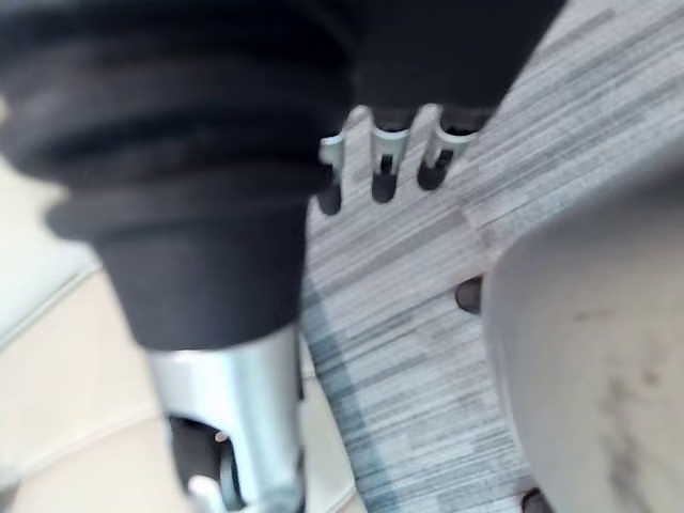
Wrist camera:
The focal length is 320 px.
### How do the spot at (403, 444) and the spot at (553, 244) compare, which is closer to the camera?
The spot at (553, 244).

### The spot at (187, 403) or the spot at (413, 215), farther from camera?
The spot at (413, 215).

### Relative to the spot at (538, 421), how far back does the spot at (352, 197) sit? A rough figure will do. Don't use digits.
Twenty-three inches.

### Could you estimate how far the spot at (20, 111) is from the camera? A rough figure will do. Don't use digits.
Two inches.

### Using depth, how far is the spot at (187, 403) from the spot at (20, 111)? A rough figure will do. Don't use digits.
Two inches.

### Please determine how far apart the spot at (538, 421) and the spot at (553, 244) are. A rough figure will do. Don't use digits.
Three inches.

